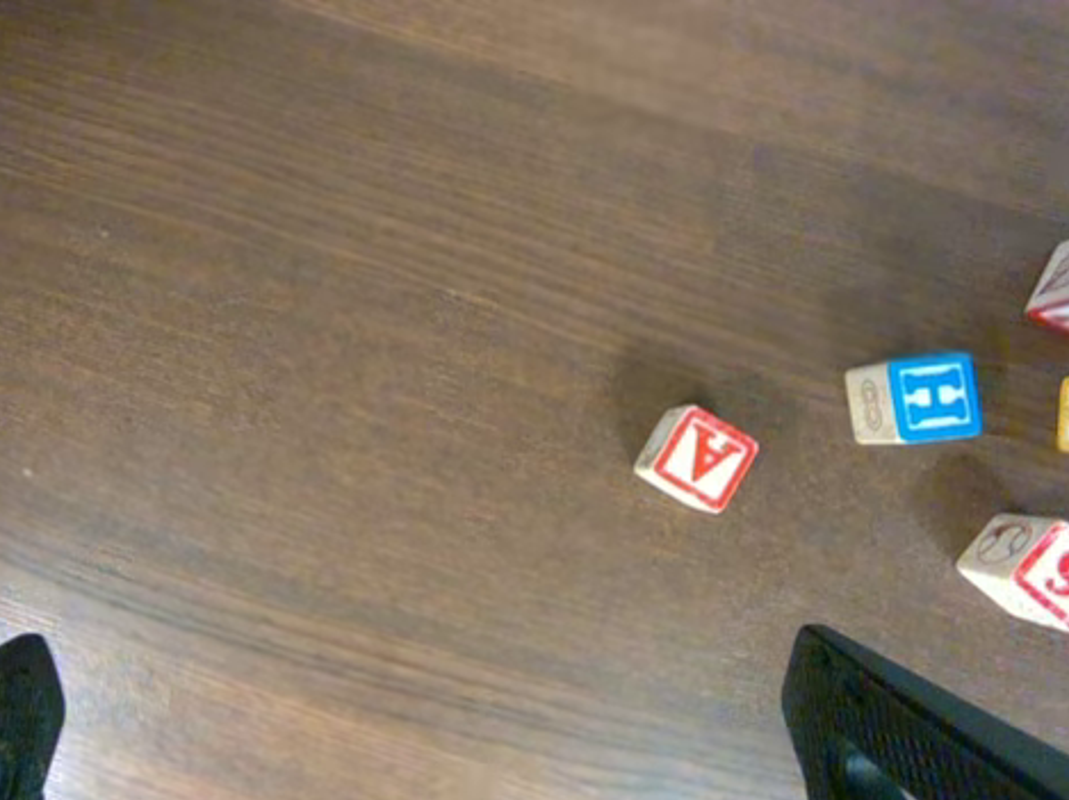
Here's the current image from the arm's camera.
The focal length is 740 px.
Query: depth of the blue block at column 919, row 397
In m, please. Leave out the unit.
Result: 0.267
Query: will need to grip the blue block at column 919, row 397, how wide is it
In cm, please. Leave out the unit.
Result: 3.1
